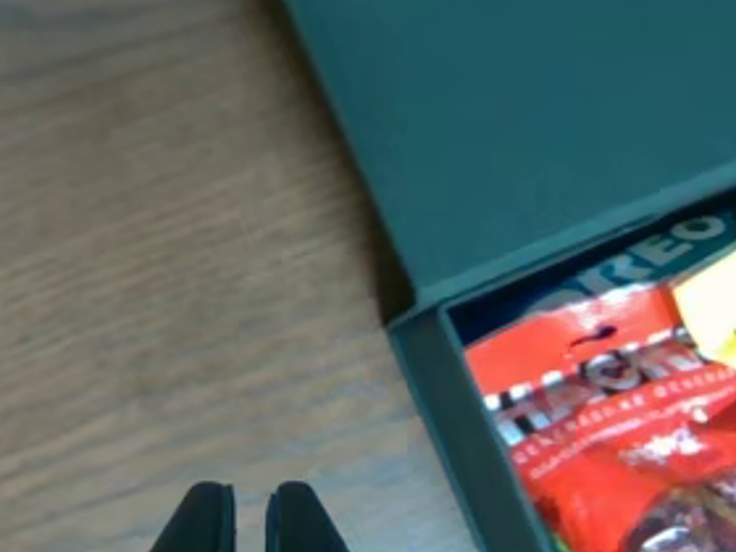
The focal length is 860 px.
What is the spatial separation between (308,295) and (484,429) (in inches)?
3.93

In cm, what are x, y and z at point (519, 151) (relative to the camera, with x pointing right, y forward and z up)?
(4.6, 27.2, 3.9)

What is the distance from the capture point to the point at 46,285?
0.33 meters

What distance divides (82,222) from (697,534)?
0.24m

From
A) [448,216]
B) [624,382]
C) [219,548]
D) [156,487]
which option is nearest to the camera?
[219,548]

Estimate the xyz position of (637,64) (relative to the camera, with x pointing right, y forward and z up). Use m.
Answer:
(0.084, 0.281, 0.068)

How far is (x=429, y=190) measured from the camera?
0.875 ft

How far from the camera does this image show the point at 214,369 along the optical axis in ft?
1.09

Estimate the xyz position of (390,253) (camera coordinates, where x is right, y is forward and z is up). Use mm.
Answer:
(8, 347, 9)

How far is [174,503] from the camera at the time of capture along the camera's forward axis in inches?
12.72

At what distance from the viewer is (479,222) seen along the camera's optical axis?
26.7 centimetres

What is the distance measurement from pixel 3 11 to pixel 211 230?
0.13 m

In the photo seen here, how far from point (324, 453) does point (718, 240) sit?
16.2cm

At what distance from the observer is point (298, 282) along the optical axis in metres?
0.34

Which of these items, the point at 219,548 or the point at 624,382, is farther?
the point at 624,382

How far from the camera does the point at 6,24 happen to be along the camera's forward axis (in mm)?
338

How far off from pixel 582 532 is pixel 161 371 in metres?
0.16

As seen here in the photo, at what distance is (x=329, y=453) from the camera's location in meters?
0.33

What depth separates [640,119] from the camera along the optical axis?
27.8 centimetres

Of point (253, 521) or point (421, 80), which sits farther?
point (253, 521)

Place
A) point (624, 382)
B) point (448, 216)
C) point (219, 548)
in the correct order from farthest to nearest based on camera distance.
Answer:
1. point (624, 382)
2. point (448, 216)
3. point (219, 548)

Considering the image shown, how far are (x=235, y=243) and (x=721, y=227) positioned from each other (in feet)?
0.59

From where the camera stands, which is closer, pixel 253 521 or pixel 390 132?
pixel 390 132
